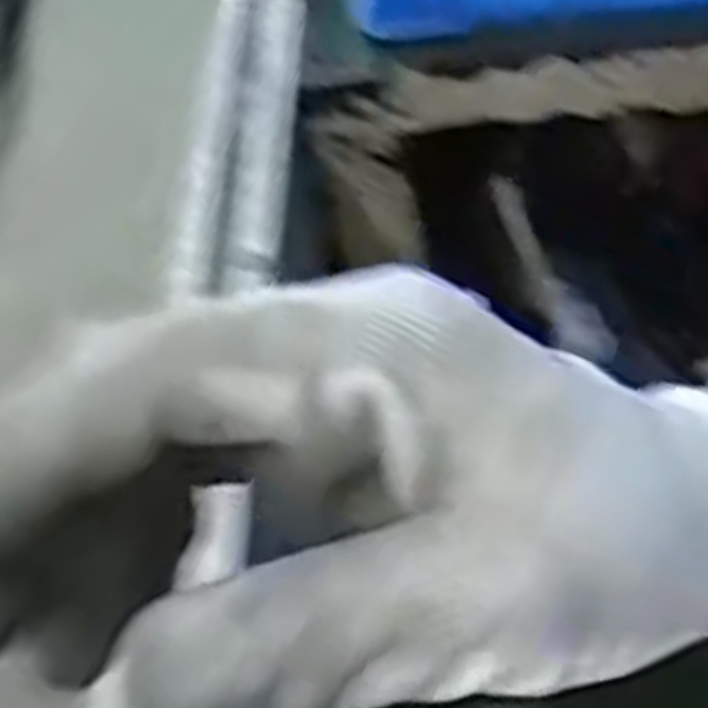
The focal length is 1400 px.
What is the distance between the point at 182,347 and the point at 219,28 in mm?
409

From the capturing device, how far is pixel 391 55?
0.548 meters

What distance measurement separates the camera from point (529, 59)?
0.541 meters

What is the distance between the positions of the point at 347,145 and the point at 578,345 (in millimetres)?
324

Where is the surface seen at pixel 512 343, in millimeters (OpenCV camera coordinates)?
(27, -2, 233)

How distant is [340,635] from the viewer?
204 millimetres

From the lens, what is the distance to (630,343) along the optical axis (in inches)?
32.50

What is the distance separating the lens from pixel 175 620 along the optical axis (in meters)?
0.201

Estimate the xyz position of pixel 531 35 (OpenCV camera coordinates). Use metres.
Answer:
(0.069, -0.125, 0.536)

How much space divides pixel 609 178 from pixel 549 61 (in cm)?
31.4

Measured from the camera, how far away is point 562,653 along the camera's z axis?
0.712 feet

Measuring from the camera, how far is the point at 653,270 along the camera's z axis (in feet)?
2.781

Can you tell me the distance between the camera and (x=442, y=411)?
224 mm

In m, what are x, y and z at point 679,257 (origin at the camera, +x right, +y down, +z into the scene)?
(0.203, -0.060, 0.858)

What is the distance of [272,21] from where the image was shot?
0.603m
